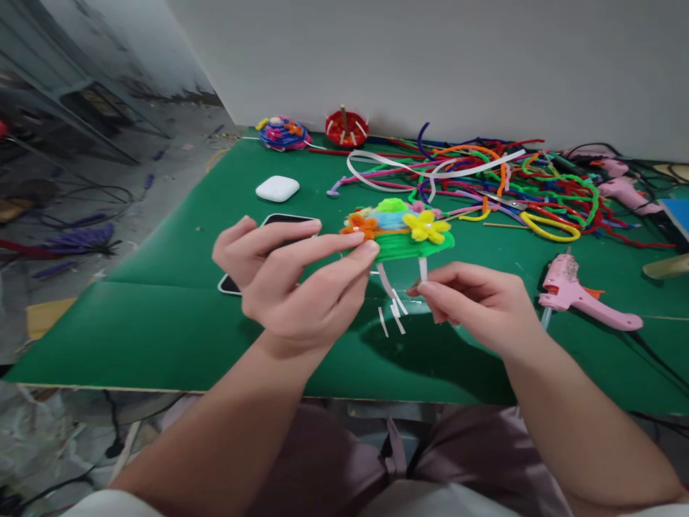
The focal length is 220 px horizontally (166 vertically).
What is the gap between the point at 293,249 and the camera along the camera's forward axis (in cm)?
11.5

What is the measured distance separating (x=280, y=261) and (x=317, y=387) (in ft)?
0.681

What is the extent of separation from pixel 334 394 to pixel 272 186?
0.362m

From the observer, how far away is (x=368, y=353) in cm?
24.0

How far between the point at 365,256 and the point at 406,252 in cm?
2.3

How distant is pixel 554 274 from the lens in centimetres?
23.4

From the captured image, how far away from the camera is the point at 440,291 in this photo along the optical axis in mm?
129

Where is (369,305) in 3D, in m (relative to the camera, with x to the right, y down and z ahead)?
(0.031, 0.073, 0.267)

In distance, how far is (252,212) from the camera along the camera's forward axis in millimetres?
368

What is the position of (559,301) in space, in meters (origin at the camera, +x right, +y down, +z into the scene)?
(0.255, 0.068, 0.216)

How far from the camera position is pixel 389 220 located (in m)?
0.135

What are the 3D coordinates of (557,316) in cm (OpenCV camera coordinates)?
(26.1, 9.6, 22.4)

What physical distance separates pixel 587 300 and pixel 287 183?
1.522ft

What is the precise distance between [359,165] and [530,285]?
0.382 metres

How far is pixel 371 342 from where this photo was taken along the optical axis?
0.804 feet

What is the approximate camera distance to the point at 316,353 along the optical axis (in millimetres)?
170

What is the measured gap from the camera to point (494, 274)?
0.412ft
